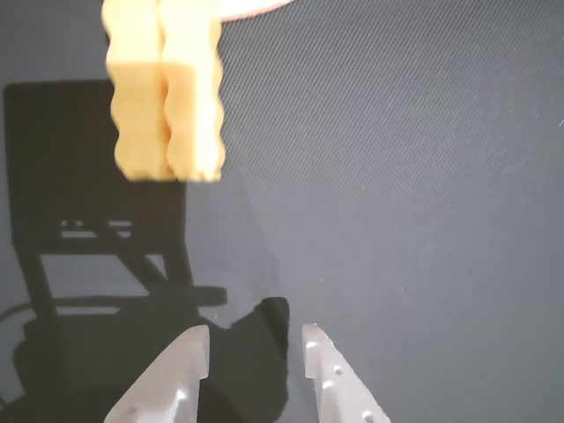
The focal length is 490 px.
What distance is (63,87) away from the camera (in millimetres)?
122

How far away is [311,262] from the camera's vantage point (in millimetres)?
134

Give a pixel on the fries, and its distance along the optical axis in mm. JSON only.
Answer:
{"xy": [163, 98], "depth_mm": 103}

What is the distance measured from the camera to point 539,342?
0.136 meters

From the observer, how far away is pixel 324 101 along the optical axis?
0.418 ft

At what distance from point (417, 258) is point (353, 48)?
0.061 metres

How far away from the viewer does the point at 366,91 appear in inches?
4.99

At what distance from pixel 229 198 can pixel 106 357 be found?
0.069 metres

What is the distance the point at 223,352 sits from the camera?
13.8 cm

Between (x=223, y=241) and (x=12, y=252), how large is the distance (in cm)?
7.7

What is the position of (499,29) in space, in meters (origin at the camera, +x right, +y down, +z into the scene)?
(0.053, -0.052, 0.122)

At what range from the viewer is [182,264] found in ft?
0.438

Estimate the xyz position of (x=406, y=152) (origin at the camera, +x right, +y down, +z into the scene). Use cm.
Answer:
(2.4, -1.5, 12.8)

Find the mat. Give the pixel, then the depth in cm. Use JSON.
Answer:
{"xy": [423, 176], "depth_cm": 12.9}

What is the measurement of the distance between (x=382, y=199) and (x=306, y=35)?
5.0cm

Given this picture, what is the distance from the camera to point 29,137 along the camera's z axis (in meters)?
0.125
